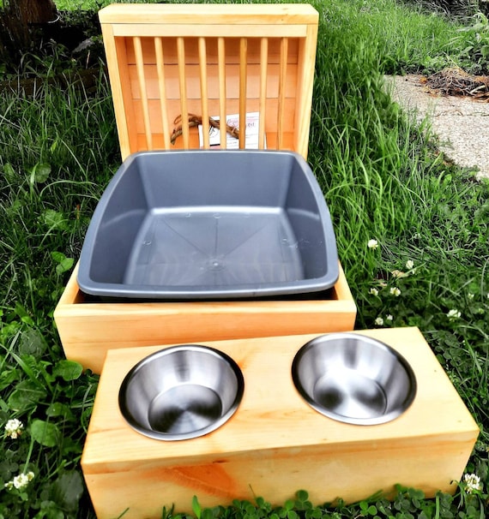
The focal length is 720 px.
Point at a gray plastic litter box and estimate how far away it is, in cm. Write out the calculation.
Location: (209, 227)
Opposite edges: (86, 237), (330, 222)
Span in the image = √((330 − 86)² + (237 − 222)²) = 244 px
True span ≈ 37.9 cm
Distance = focal length × true span / span in the image = 720 × 37.9 / 244 = 111.8 cm
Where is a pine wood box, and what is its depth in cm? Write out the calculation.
Location: (190, 322)
Opposite edges: (59, 330), (355, 312)
Span in the image = √((355 − 59)² + (330 − 312)²) = 297 px
True span ≈ 36.5 cm
Distance = focal length × true span / span in the image = 720 × 36.5 / 297 = 88.5 cm
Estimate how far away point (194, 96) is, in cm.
125.9
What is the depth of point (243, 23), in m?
1.098
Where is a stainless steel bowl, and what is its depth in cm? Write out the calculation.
Location: (181, 392)
Opposite edges: (119, 407), (242, 378)
Span in the image = √((242 − 119)² + (407 − 378)²) = 126 px
True span ≈ 14.8 cm
Distance = focal length × true span / span in the image = 720 × 14.8 / 126 = 84.6 cm
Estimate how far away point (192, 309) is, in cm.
87.9
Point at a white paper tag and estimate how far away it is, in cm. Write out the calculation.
Location: (230, 138)
Opposite edges: (199, 138), (258, 129)
Span in the image = √((258 − 199)² + (138 − 129)²) = 60 px
True span ≈ 10.6 cm
Distance = focal length × true span / span in the image = 720 × 10.6 / 60 = 127.2 cm
